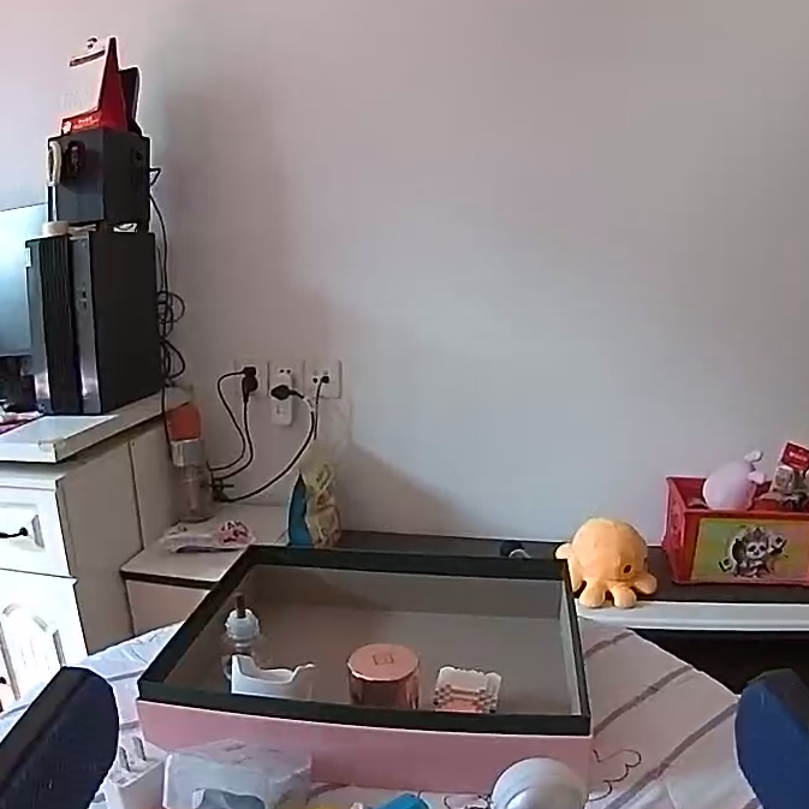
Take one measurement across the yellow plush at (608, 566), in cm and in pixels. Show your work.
Physical size ≈ 18.1 cm
Endpoints: (588, 520), (627, 607)
Size in pixels = √((627 - 588)² + (607 - 520)²) = 95 px
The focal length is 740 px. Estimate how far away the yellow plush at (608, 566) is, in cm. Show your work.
Depth = focal length · physical size / size in pixels = 740 · 18.1 / 95 = 141.0 cm
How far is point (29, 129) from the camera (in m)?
1.595
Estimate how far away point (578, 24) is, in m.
1.364
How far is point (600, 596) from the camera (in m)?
1.345
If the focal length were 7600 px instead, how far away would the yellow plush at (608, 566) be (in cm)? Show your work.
Depth = focal length · physical size / size in pixels = 7600 · 18.1 / 95 = 1448.0 cm
